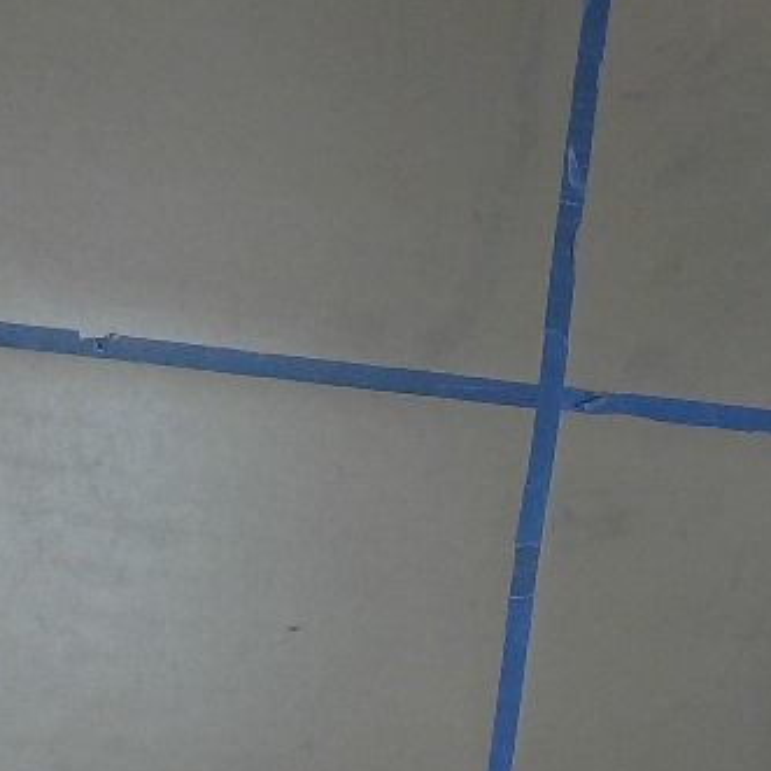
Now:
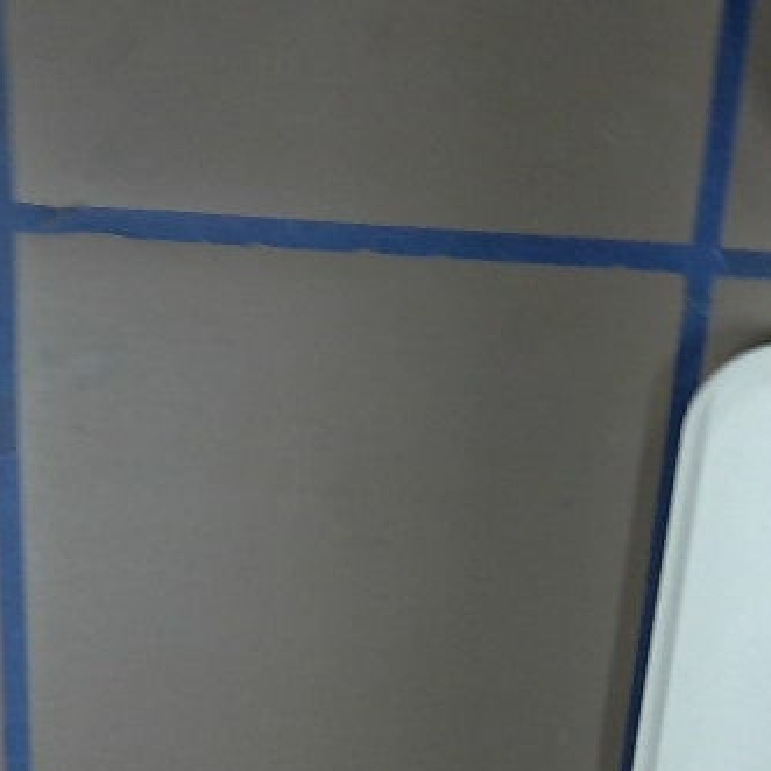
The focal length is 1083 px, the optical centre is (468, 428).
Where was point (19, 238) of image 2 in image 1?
[563, 416]
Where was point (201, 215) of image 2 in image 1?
[716, 406]
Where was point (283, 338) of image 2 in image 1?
[770, 511]
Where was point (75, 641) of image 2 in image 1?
[553, 762]
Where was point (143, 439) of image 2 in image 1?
[639, 588]
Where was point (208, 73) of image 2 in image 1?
[739, 294]
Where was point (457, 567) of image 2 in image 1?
out of view
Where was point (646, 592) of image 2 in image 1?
out of view
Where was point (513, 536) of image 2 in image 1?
out of view
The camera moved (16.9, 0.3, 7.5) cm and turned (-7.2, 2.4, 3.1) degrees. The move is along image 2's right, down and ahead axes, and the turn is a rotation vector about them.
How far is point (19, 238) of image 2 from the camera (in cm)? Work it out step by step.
Same point in image 1: (563, 416)
Lens distortion: small
Without the rotation = (563, 416) rotated by (7.2, -2.4, -3.1) degrees = (514, 275)
Shift in x = 514 - 19 = 495 px
Pixels from centre = 514 - 468 = 46 px
Depth = (focal length * move right - pixels from centre * move ahead) / shift = (1083 * 16.9 - 46 * 7.5) / 495 = (18302.7 - 345) / 495 = 17957.7 / 495 = 36.3 cm
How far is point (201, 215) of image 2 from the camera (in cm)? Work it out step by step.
Same point in image 1: (716, 406)
Lens distortion: small
Without the rotation = (716, 406) rotated by (7.2, -2.4, -3.1) degrees = (666, 257)
Shift in x = 666 - 201 = 465 px
Pixels from centre = 666 - 468 = 198 px
Depth = (focal length * move right - pixels from centre * move ahead) / shift = (1083 * 16.9 - 198 * 7.5) / 465 = (18302.7 - 1485) / 465 = 16817.7 / 465 = 36.2 cm
